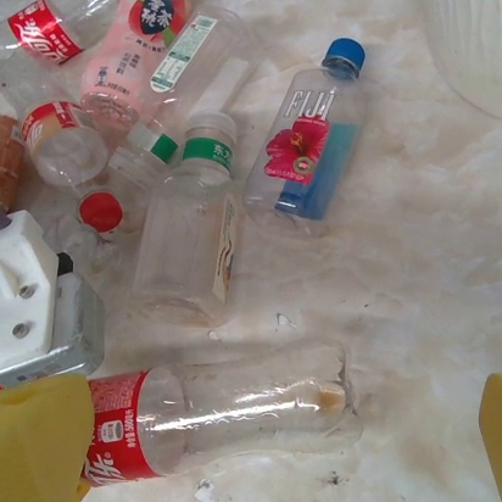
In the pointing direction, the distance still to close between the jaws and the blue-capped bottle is 22.7 cm.
